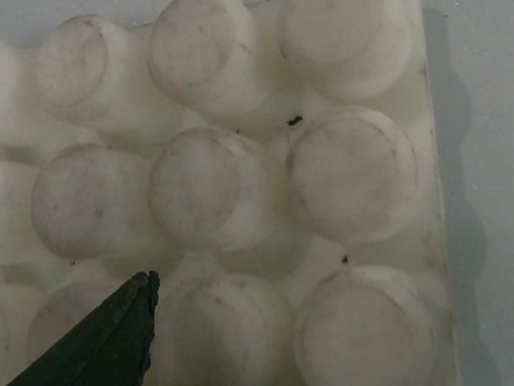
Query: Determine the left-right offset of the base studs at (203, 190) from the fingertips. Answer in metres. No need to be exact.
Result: 0.03 meters left
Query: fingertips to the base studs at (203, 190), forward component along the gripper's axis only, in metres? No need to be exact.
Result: approx. 0.02 meters
